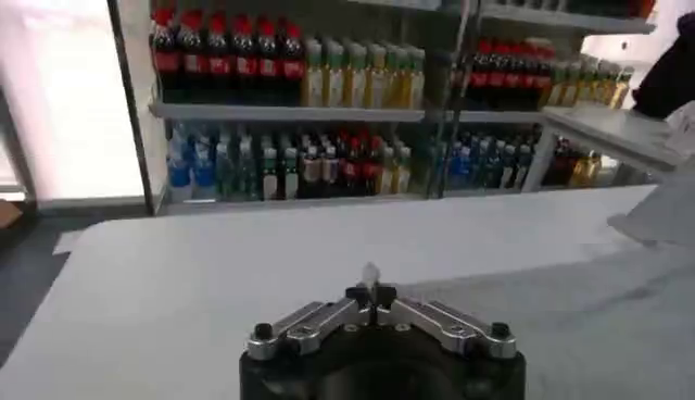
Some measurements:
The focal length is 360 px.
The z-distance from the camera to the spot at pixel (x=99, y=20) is 1.40 m.
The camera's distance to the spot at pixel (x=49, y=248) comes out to 1.47 m.
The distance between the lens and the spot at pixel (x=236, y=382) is 0.25 m.
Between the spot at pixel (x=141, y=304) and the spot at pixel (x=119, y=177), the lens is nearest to the spot at pixel (x=141, y=304).
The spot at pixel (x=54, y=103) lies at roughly 1.48 m from the camera.
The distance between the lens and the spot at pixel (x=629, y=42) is 1.68 m.
